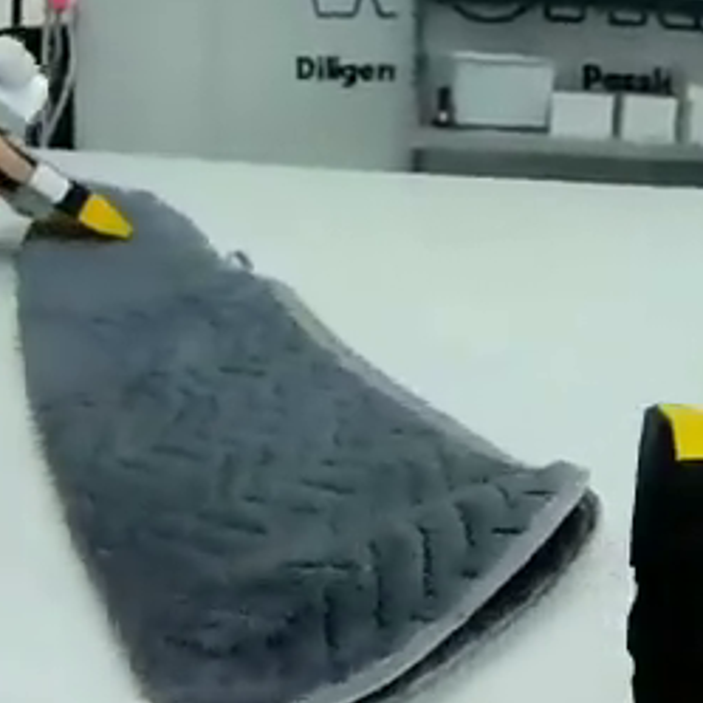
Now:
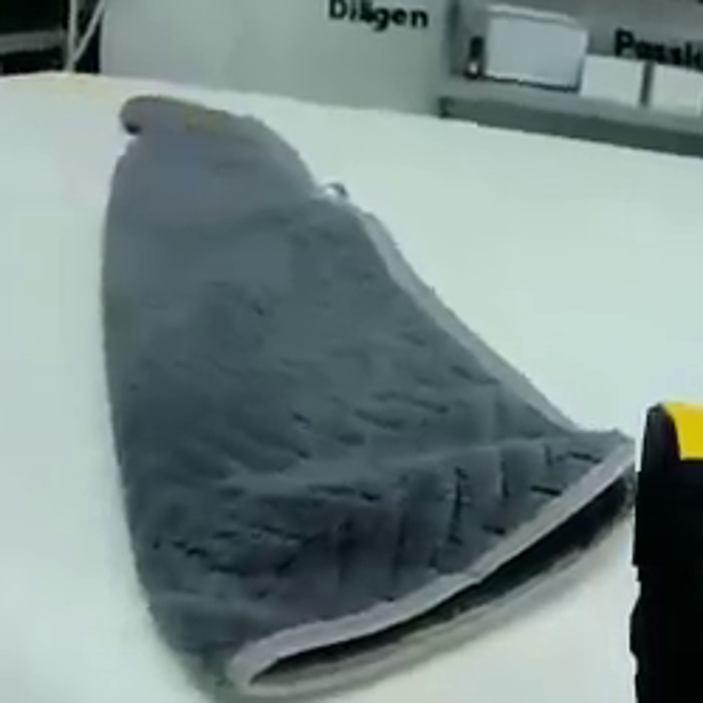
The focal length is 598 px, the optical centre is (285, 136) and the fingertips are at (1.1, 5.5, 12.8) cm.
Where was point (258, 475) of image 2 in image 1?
[228, 560]
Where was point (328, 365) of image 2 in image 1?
[270, 440]
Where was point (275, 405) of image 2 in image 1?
[226, 487]
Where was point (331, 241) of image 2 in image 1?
[247, 316]
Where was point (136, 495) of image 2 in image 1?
[111, 591]
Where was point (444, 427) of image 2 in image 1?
[395, 485]
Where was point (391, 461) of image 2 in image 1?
[351, 526]
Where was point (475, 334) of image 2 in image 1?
[407, 389]
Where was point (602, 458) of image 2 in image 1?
[556, 491]
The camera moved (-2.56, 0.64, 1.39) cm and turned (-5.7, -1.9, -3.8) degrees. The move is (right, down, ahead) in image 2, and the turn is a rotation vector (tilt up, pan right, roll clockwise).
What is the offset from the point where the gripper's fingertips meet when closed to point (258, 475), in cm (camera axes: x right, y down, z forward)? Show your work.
Match in image 1: (228, 560)
Lens distortion: too large to triangulate
Depth ≈ 16.6 cm
Right of the camera ≈ -0.8 cm
Down from the camera ≈ 10.6 cm
Offset = (right, down, depth) - fingertips = (-0.8, 10.6, 16.6) - (1.1, 5.5, 12.8) = (-1.9, 5.1, 3.8) cm
Between the fingers? no
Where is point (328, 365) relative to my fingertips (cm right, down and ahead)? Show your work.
Match in image 1: (270, 440)
Lens distortion: too large to triangulate
Depth ≈ 23.3 cm
Right of the camera ≈ 1.8 cm
Down from the camera ≈ 9.4 cm
Offset = (right, down, depth) - fingertips = (1.8, 9.4, 23.3) - (1.1, 5.5, 12.8) = (0.7, 3.9, 10.5) cm
Between the fingers? no
